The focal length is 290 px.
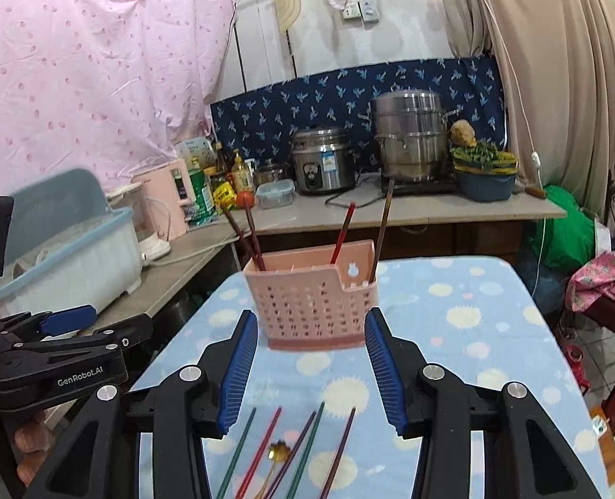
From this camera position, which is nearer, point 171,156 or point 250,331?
point 250,331

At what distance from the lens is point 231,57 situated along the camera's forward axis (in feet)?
4.278

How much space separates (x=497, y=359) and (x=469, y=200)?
0.684 meters

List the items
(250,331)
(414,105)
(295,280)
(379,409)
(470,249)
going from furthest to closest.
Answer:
1. (470,249)
2. (414,105)
3. (295,280)
4. (379,409)
5. (250,331)

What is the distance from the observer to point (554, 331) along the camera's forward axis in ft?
3.085

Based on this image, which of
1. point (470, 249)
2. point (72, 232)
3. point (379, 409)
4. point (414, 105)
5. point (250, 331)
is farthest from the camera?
point (470, 249)

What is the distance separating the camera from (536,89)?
798 mm

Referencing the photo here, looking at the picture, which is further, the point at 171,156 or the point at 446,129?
the point at 171,156

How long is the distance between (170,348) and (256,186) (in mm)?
998

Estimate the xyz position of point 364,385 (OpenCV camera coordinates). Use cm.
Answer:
(7.6, 18.3, 35.7)

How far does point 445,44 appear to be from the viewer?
1.060 meters

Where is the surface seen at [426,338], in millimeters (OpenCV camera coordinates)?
(182, 137, 409)

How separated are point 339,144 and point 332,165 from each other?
0.307 ft

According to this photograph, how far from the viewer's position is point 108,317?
1.639ft

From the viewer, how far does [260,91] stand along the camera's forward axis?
1.272m

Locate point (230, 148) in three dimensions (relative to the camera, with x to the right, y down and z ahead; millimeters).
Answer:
(-415, -540, 1457)

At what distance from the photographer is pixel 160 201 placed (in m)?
0.820

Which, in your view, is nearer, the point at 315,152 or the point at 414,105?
the point at 414,105

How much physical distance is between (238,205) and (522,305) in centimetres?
105.8

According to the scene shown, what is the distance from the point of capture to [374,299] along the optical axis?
405 mm

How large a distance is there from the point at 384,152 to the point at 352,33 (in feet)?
2.450

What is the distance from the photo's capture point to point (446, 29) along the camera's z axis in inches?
39.84

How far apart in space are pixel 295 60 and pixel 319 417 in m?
1.503
